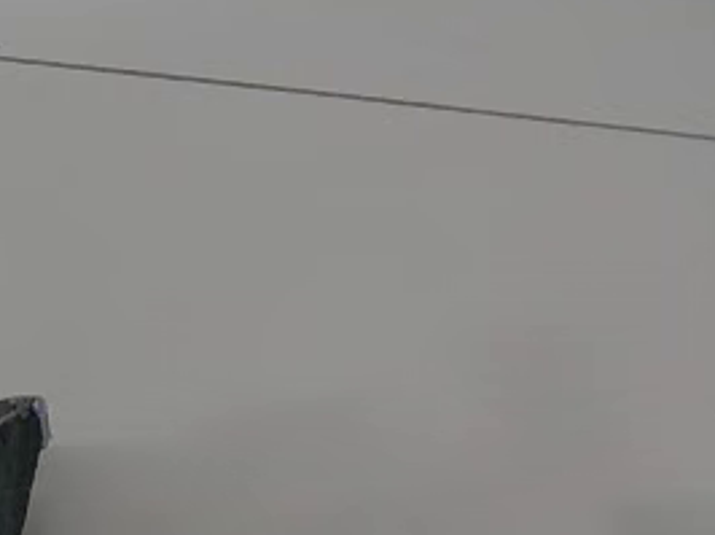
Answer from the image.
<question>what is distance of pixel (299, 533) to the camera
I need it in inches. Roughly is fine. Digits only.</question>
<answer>5</answer>
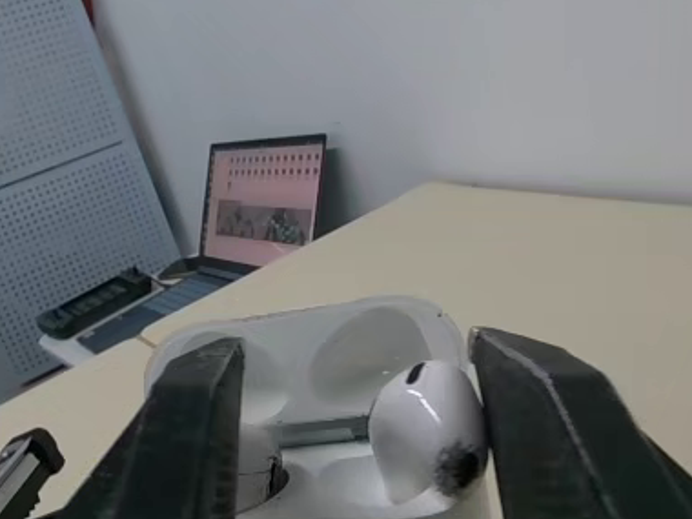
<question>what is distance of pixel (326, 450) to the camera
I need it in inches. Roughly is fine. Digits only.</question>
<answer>4</answer>
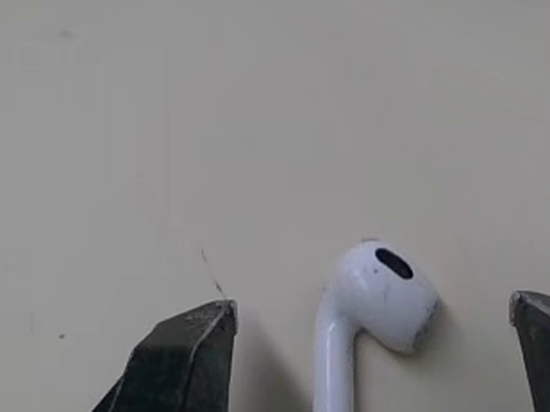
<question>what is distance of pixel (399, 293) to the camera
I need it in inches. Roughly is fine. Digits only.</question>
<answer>4</answer>
